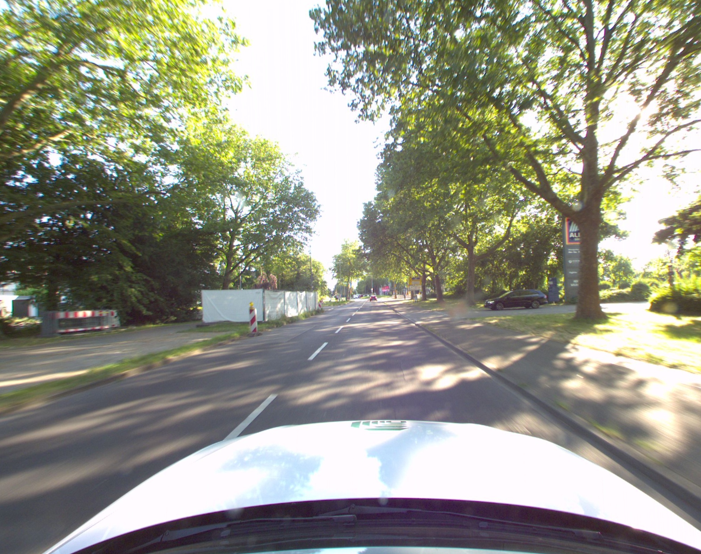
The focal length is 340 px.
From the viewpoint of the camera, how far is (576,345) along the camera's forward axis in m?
8.56

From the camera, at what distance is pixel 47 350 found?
13.5 meters

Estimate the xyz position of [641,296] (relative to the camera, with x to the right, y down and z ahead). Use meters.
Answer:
(24.00, 1.58, 26.24)

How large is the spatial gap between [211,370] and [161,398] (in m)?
2.38

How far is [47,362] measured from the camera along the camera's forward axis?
10688mm

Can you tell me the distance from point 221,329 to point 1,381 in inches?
432

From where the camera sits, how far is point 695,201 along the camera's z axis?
553 inches

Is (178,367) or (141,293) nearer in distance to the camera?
(178,367)

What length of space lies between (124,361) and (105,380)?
2492mm

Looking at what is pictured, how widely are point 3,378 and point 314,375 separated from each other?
727 cm

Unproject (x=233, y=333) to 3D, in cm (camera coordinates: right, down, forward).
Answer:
(-537, 263, 1619)

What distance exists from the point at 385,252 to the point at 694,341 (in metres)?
35.7

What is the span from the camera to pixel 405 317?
2494cm

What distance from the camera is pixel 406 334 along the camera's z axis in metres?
14.1

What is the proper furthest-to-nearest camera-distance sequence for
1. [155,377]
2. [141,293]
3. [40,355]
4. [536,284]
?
[536,284] → [141,293] → [40,355] → [155,377]

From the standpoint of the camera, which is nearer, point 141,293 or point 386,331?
point 386,331

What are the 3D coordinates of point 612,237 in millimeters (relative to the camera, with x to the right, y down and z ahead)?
(23204, -3452, 28584)

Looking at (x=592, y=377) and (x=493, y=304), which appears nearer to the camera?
(x=592, y=377)

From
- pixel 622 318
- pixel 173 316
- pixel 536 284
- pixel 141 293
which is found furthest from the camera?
pixel 536 284

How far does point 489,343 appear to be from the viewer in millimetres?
10173

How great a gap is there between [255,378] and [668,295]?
22.0 m

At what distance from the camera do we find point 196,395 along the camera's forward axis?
6249mm

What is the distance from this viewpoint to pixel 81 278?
19.8m
